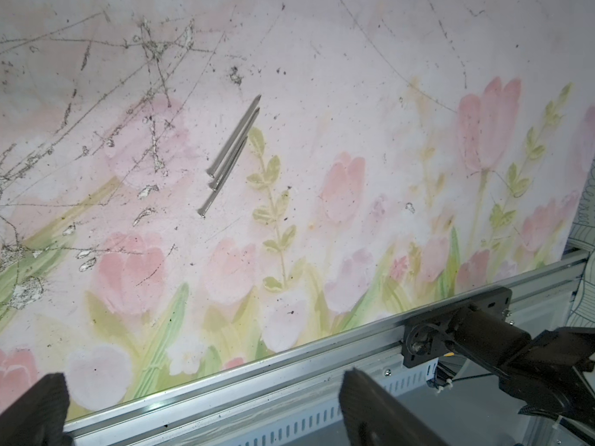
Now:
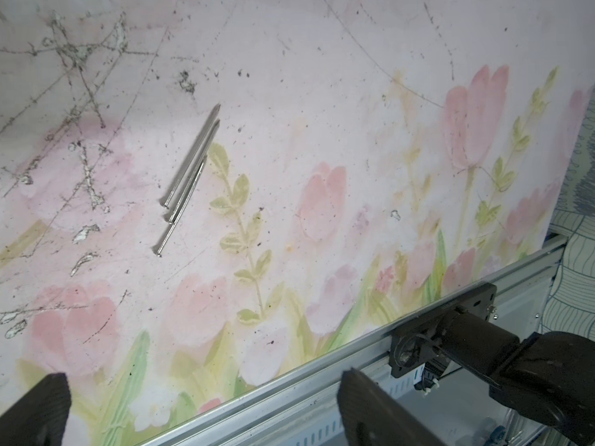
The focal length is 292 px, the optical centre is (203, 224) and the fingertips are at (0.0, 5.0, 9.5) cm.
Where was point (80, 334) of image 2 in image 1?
[134, 277]
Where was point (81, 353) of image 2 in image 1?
[134, 294]
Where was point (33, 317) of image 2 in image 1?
[101, 257]
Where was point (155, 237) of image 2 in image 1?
[200, 202]
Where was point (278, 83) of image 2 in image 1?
[309, 81]
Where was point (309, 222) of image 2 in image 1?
[330, 204]
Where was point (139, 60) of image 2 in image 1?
[201, 56]
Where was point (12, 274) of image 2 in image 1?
[91, 218]
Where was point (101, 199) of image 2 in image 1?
[162, 165]
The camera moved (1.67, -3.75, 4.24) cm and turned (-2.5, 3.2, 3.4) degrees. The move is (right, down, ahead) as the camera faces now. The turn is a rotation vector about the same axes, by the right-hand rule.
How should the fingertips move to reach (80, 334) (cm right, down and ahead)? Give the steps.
In image 1: (134, 277)
Lens distortion: small
Corrected for the turn = (134, 277) rotated by (2.5, -3.2, -3.4) degrees = (120, 269)
Shift in y = 269 - 334 = -65 px
Pixels from centre = 269 - 224 = 45 px
Depth = (focal length · move down - pixels from centre · move ahead) / shift = (292 · (-3.75) - 45 · 4.24) / (-65) = (-1095 - 190.8) / (-65) = -1285.8 / (-65) = 19.8 cm
Right of the camera ≈ -8.4 cm
Down from the camera ≈ 7.0 cm
From the fingertips = (right, down, depth) - fingertips = (-8.4, 7.0, 19.8) - (0.0, 5.0, 9.5) = (-8.4, 2.0, 10.3) cm
If I closed now, would that point be between the fingertips? no
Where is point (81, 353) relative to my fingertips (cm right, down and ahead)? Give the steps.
In image 1: (134, 294)
Lens distortion: small
Corrected for the turn = (134, 294) rotated by (2.5, -3.2, -3.4) degrees = (121, 286)
Shift in y = 286 - 353 = -67 px
Pixels from centre = 286 - 224 = 62 px
Depth = (focal length · move down - pixels from centre · move ahead) / shift = (292 · (-3.75) - 62 · 4.24) / (-67) = (-1095 - 262.88) / (-67) = -1357.88 / (-67) = 20.3 cm
Right of the camera ≈ -8.5 cm
Down from the camera ≈ 8.4 cm
From the fingertips = (right, down, depth) - fingertips = (-8.5, 8.4, 20.3) - (0.0, 5.0, 9.5) = (-8.5, 3.4, 10.8) cm
If I closed now, would that point be between the fingertips? no
